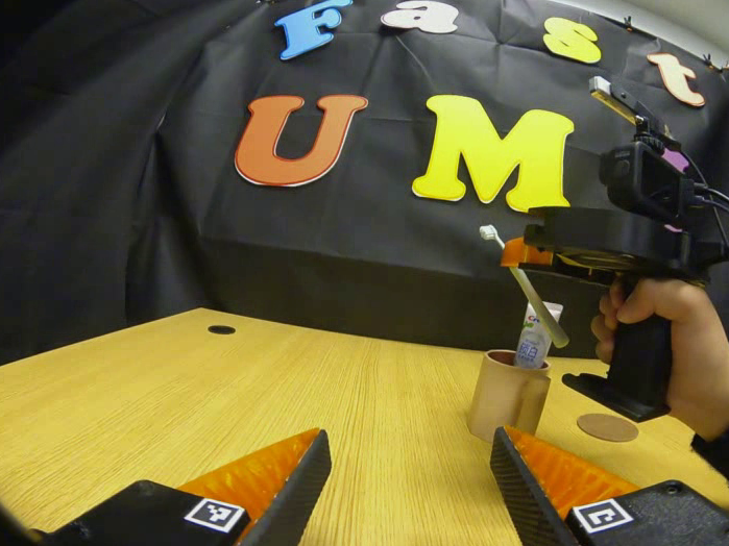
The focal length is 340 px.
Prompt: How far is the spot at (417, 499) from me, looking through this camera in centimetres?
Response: 18.5 centimetres

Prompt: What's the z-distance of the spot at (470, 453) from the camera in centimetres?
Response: 25.6 centimetres

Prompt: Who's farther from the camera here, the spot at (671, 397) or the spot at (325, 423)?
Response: The spot at (325, 423)

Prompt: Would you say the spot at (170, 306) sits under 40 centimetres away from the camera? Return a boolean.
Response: False

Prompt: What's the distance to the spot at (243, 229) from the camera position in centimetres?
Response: 71.2 centimetres

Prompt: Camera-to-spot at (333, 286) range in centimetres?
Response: 69.1 centimetres

